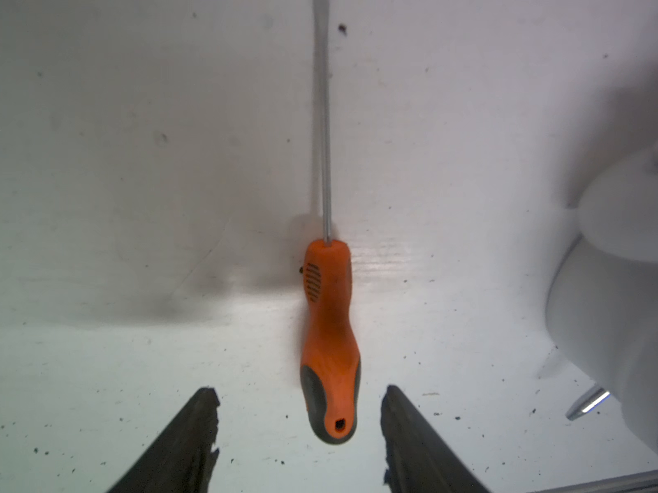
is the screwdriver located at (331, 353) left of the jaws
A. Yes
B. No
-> B
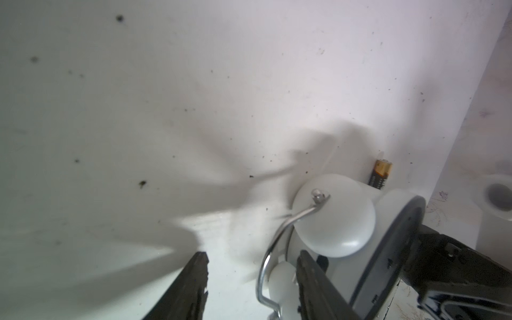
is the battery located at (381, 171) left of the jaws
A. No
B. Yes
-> A
